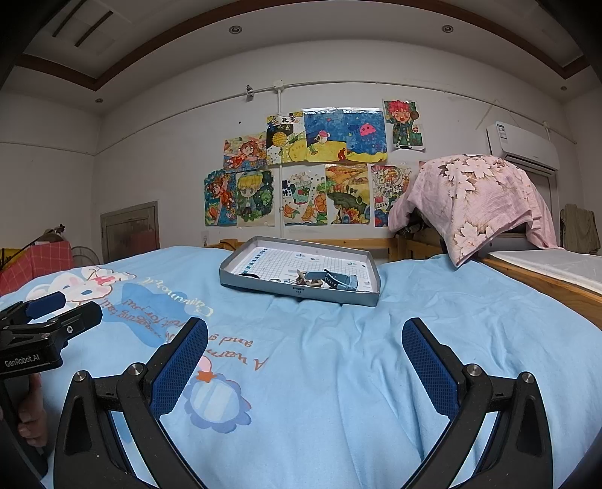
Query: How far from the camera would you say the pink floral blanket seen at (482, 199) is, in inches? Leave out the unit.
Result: 19.5
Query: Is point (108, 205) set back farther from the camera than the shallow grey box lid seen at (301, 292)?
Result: Yes
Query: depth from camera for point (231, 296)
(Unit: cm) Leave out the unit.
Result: 46.9
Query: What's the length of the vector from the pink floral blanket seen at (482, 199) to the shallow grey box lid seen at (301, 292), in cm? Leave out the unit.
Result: 55.5
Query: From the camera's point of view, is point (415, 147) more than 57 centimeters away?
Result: Yes
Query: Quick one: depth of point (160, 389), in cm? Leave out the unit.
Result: 5.9
